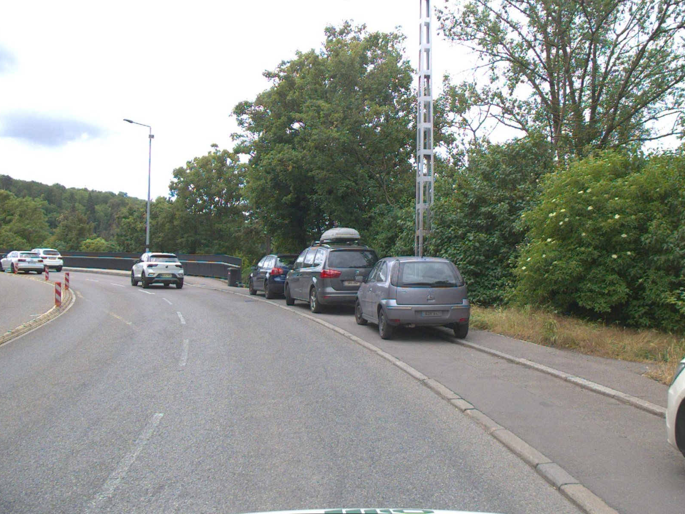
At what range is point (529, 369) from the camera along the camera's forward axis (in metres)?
9.16

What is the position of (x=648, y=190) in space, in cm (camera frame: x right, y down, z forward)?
(554, -114, 1252)

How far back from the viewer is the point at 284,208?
28.7 m

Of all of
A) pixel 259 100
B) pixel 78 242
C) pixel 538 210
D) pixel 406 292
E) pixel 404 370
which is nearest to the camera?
pixel 404 370

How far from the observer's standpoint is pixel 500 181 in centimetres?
1592

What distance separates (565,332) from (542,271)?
1.49m

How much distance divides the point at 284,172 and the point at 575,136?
1003 cm

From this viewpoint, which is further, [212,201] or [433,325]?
[212,201]

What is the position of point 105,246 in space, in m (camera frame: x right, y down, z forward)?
(-19.82, -0.87, 57.83)

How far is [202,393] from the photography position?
7.79 m

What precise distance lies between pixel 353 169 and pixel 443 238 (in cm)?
594

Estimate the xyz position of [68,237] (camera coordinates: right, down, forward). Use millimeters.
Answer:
(-26868, -1872, 67724)

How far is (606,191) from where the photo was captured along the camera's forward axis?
12.5 meters

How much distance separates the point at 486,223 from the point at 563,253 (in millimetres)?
3171

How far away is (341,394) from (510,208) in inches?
360

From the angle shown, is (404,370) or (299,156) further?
(299,156)

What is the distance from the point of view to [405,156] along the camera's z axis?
24.0 m

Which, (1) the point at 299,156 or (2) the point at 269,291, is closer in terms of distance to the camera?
(1) the point at 299,156

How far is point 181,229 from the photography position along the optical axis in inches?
2220

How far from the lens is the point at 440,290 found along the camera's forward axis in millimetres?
12178

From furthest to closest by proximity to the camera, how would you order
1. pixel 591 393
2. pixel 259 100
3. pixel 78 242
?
pixel 78 242 > pixel 259 100 > pixel 591 393

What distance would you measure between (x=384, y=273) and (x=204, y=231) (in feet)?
127

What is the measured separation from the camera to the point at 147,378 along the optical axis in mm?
8697
